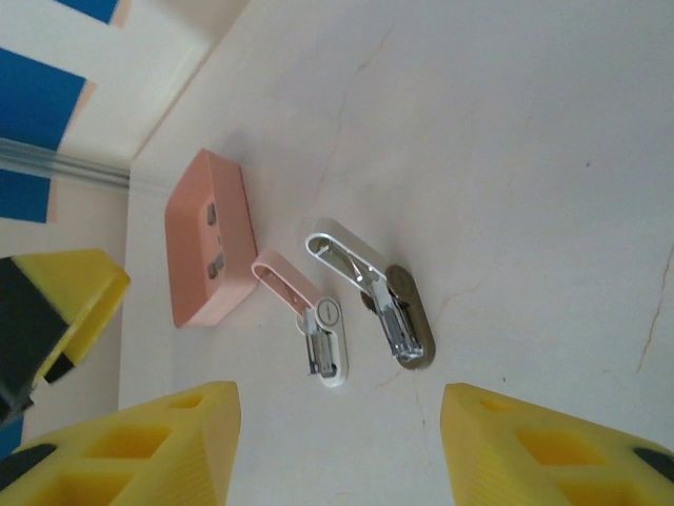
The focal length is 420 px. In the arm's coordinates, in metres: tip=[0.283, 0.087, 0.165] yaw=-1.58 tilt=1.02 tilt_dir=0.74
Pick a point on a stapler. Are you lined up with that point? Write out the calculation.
Stapler: at (321, 329)
Spot straight below the gripper: (581, 369)
Error right in the image: about -0.173 m
Error up in the image: about 0.021 m
Image right, in the arm's axes = (cos(yaw), sin(yaw)) = (cos(-1.58), sin(-1.58)) = (-0.009, -1.000)
Image up, in the arm's axes = (-sin(yaw), cos(yaw)) = (1.000, -0.009)
Move = error right * image right + error up * image up = -0.173 * (-0.009, -1.000) + 0.021 * (1.000, -0.009) = (0.023, 0.173) m
New position = tip + move = (0.283, 0.087) + (0.023, 0.173) = (0.306, 0.260) m
Distance to move = sqrt(0.023^2 + 0.173^2) = 0.175 m
Lined up (within 0.02 m)? 0.175 >= 0.02, so no
